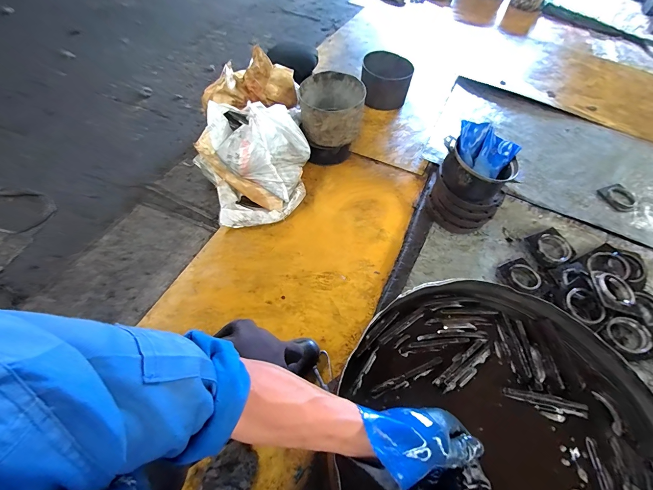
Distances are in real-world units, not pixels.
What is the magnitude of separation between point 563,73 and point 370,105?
4.811 feet

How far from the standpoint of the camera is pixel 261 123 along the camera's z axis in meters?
1.15

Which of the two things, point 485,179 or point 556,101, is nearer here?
point 485,179

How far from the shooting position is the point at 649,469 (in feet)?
1.75

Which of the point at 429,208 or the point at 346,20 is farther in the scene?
the point at 346,20

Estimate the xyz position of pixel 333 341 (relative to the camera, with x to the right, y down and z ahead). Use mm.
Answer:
(22, 316, 961)

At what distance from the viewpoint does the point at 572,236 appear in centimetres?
120.5

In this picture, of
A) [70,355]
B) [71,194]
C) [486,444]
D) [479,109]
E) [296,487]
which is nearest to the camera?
[70,355]

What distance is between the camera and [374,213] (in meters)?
1.27

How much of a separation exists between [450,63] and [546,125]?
2.580 ft

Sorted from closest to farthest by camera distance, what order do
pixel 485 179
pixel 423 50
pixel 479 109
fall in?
pixel 485 179 → pixel 479 109 → pixel 423 50

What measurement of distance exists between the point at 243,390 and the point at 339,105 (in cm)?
143.8

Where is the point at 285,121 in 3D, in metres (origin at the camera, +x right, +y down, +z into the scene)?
(-0.174, -0.521, 1.241)

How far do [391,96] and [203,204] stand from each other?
1.17m

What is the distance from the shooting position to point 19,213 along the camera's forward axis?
1093 millimetres

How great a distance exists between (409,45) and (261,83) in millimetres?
1533

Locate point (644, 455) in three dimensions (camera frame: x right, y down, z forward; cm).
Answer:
(59.5, 39.3, 54.9)

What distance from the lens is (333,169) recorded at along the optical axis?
1.41m

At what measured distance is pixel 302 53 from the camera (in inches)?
59.19

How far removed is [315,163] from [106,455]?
1325 mm

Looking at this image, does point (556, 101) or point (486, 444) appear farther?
point (556, 101)

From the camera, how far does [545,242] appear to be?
46.93 inches

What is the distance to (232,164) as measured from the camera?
1.16 meters
